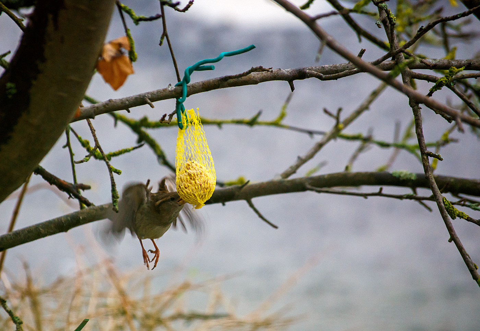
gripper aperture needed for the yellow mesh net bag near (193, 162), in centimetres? About 6.0 centimetres
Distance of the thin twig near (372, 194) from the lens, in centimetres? About 89.8 centimetres
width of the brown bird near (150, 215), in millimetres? About 149 millimetres
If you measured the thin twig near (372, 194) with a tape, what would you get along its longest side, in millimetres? About 246 millimetres
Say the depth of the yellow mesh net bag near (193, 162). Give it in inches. About 29.9 inches
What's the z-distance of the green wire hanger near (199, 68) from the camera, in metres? About 0.667 metres
